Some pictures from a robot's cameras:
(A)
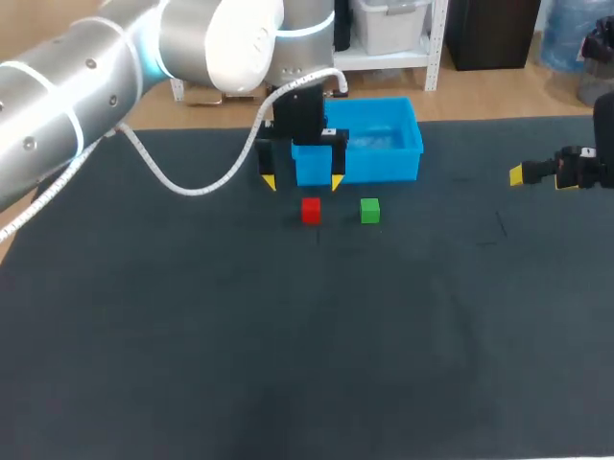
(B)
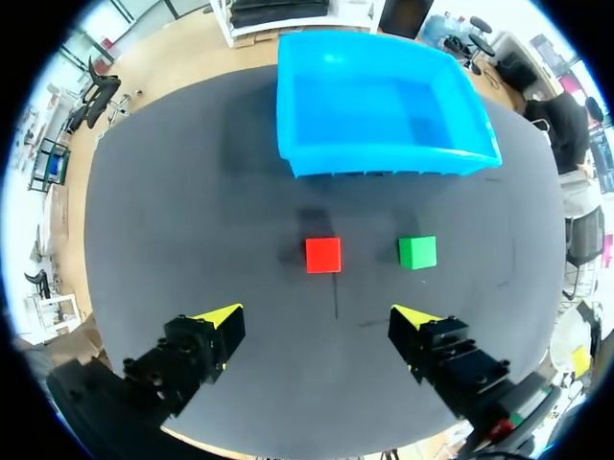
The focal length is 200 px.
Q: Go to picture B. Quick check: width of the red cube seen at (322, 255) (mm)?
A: 30
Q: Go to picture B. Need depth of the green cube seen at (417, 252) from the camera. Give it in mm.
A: 172
